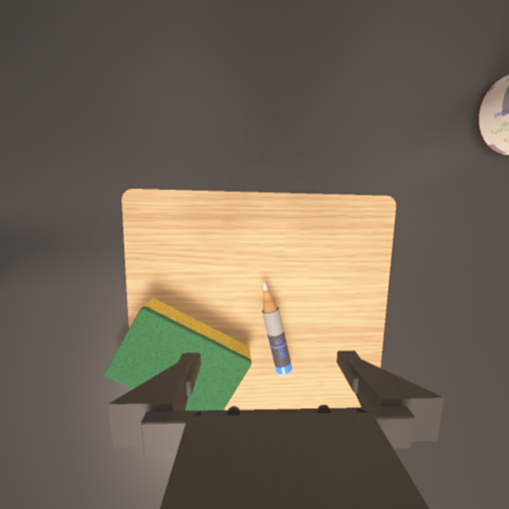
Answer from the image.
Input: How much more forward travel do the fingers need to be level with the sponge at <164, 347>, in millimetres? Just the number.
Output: 72
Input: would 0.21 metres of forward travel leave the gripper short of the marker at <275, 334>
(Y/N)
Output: N
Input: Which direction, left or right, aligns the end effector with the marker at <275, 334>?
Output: right
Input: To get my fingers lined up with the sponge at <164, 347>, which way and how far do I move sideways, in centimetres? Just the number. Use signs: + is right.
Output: -8.7
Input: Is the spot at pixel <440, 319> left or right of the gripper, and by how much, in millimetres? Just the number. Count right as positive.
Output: +198
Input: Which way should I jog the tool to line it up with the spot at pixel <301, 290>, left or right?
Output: right
